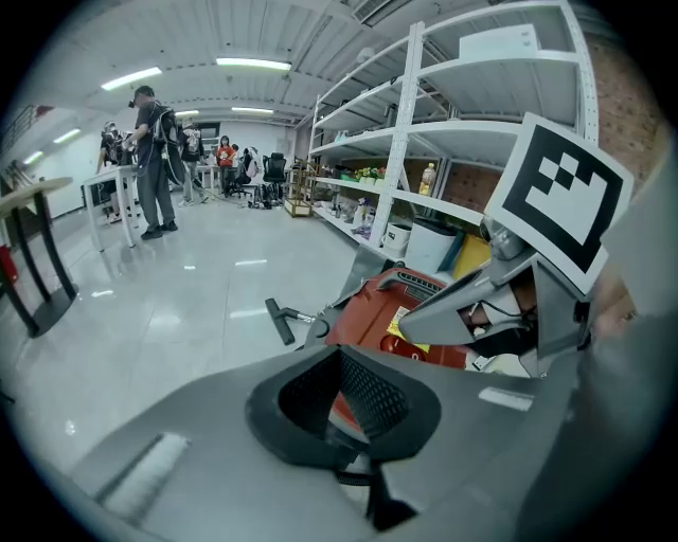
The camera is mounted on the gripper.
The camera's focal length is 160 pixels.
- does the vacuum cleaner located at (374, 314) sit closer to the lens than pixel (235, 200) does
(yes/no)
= yes
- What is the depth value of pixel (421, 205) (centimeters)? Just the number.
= 137.0
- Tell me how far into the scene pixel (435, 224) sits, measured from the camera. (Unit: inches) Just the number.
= 29.2
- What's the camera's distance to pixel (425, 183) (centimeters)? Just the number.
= 80.7
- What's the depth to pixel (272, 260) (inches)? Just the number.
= 42.6
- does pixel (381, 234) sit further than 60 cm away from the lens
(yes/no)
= yes
